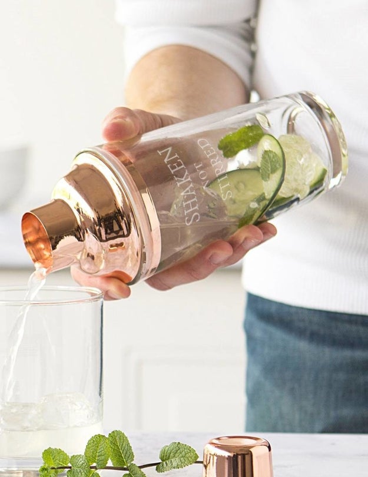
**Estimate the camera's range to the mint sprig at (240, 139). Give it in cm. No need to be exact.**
Around 81 centimeters.

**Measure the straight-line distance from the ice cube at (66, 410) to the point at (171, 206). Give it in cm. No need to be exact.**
Around 14 centimeters.

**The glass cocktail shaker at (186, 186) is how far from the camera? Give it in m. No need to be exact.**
Around 0.77 meters.

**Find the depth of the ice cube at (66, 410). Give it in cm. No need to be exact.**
Around 71 centimeters.

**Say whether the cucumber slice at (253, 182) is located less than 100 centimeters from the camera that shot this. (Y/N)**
Y.

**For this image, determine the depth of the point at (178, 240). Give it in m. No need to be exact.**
Around 0.78 meters.

